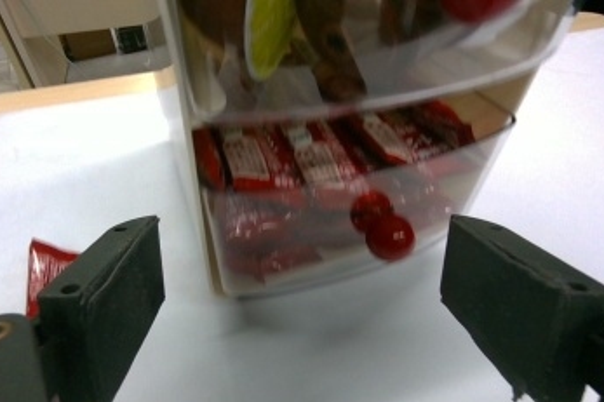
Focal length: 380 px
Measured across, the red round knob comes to 1.6 centimetres.
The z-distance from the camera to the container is 15.3 centimetres.
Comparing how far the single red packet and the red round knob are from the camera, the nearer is the red round knob.
